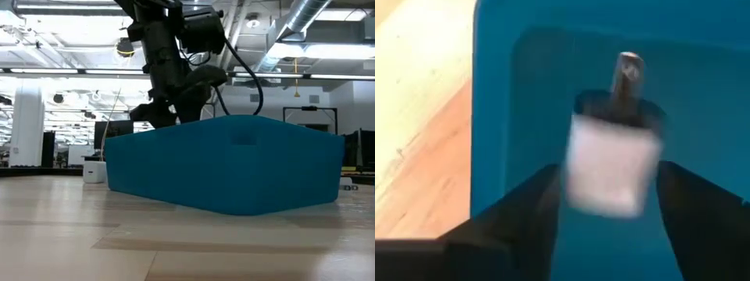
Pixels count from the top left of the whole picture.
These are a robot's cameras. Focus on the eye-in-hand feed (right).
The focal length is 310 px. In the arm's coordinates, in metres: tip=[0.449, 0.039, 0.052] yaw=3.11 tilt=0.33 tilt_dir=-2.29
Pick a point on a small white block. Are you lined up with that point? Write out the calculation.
Small white block: pixel (610, 157)
Spot straight below the gripper: (612, 176)
Gap right in the image ≈ -0.004 m
Gap up in the image ≈ 0.009 m
Image right, in the arm's axes = (cos(yaw), sin(yaw)) = (cos(3.11), sin(3.11)) = (-1.000, 0.032)
Image up, in the arm's axes = (-sin(yaw), cos(yaw)) = (-0.032, -1.000)
Move = gap right * image right + gap up * image up = -0.004 * (-1.000, 0.032) + 0.009 * (-0.032, -1.000) = (0.004, -0.009) m
Target = tip + move = (0.449, 0.039) + (0.004, -0.009) = (0.453, 0.030) m
Distance to move = sqrt(0.004^2 + (-0.009)^2) = 0.010 m
Lined up (within 0.02 m)? 0.010 < 0.02, so yes
